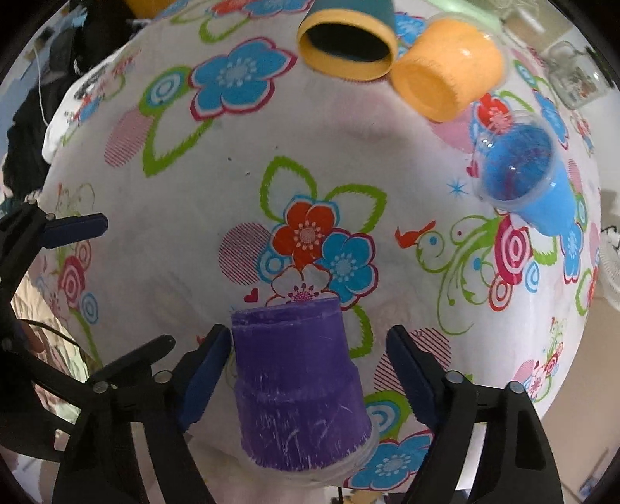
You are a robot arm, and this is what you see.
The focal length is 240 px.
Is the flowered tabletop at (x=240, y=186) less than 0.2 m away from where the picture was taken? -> Yes
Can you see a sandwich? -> No
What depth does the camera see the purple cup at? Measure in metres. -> 0.084 m
